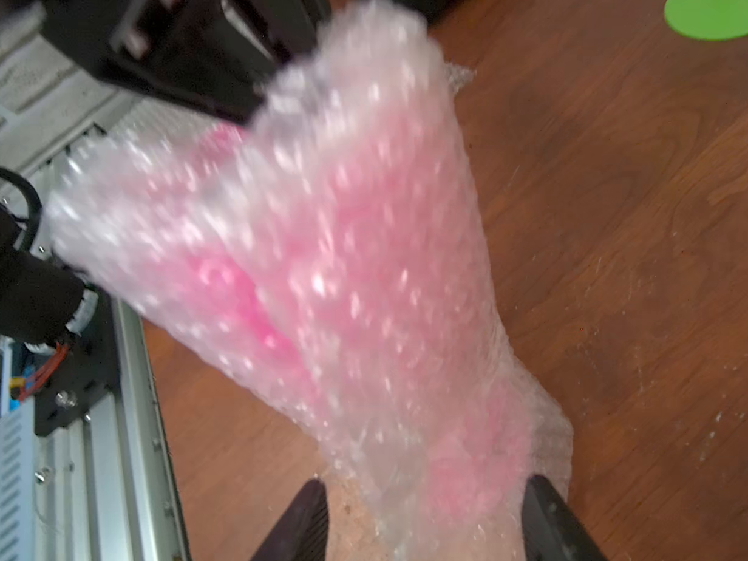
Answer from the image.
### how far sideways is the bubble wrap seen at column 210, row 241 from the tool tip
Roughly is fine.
I'd say 4 cm to the left.

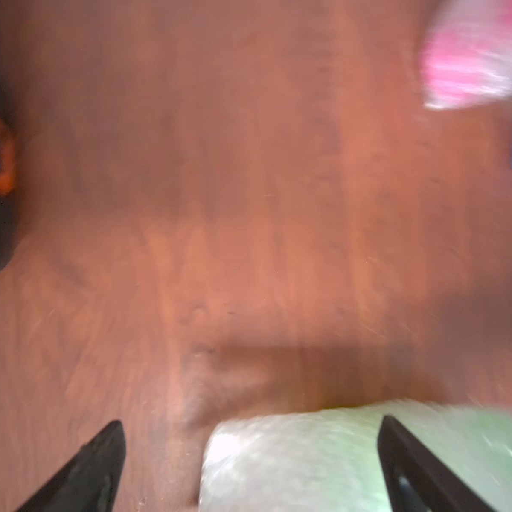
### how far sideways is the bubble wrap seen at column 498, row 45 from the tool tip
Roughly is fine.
I'd say 23 cm to the right.

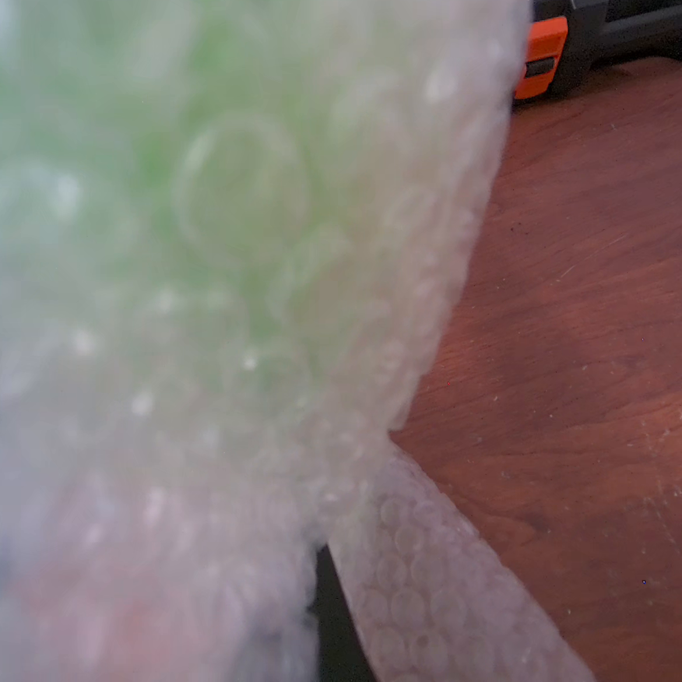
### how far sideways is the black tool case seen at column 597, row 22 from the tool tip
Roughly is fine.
I'd say 23 cm to the right.

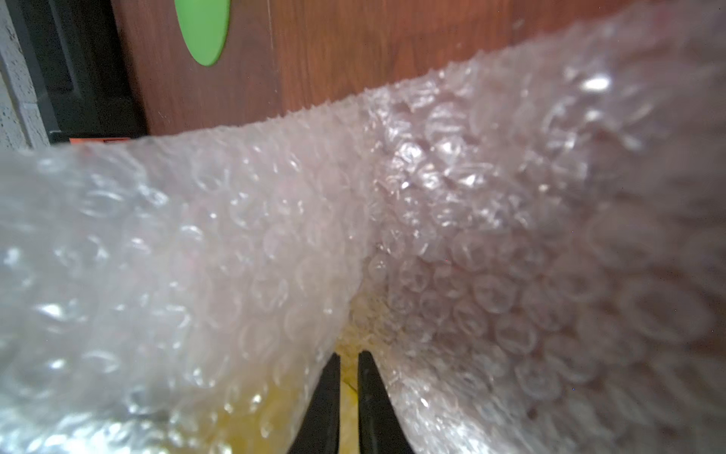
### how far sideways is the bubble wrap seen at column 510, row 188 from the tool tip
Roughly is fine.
I'd say 4 cm to the right.

